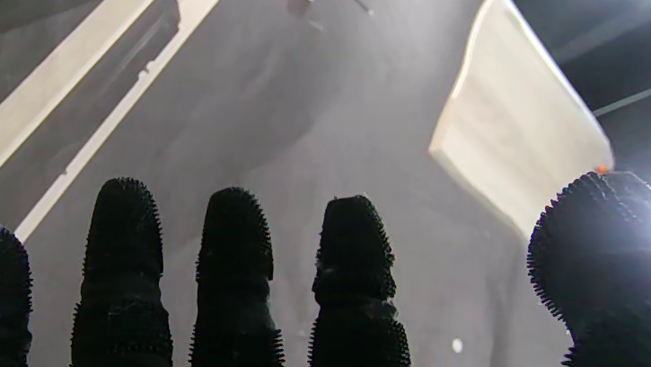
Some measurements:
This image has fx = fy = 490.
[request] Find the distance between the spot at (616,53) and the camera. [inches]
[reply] About 149.9 inches.
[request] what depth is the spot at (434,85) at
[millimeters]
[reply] Maybe 964 millimeters.
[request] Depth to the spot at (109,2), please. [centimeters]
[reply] Its depth is about 55.5 centimeters.
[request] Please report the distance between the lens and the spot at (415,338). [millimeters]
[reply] Its depth is about 728 millimeters.
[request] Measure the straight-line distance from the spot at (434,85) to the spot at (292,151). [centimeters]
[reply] roughly 39.3 centimeters
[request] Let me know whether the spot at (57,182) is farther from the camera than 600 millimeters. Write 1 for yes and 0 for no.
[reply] 0
